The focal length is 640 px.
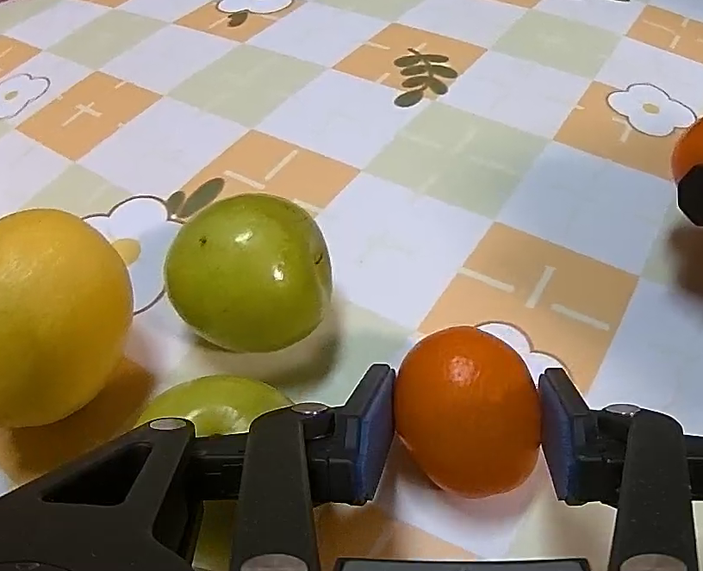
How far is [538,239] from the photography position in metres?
0.22

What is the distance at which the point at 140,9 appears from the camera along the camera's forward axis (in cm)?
35.0

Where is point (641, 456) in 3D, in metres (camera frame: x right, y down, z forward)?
(0.040, 0.025, 0.084)

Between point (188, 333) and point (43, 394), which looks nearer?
point (43, 394)

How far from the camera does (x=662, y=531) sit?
65mm

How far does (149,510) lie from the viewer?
0.252ft

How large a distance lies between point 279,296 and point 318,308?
1.4 cm

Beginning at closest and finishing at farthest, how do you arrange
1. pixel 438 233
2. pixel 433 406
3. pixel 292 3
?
1. pixel 433 406
2. pixel 438 233
3. pixel 292 3

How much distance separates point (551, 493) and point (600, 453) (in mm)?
67

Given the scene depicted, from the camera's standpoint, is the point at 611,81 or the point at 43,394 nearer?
the point at 43,394

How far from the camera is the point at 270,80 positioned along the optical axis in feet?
0.95

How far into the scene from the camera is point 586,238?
217 mm

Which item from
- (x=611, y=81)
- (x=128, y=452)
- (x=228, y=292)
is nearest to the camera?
(x=128, y=452)

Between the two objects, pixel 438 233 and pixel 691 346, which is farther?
pixel 438 233

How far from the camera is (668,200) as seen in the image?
0.23 m

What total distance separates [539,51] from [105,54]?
0.23 m

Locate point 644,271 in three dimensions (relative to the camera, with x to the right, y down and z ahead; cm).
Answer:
(10.1, -0.4, 20.6)

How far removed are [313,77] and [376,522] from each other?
0.672 ft

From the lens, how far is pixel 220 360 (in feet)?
0.64

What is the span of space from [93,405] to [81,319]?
0.126 ft

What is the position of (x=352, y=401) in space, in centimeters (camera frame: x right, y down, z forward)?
(0.0, 2.3, 12.8)

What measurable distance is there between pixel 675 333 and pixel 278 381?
0.413ft

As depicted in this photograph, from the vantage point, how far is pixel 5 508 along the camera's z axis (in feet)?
0.24
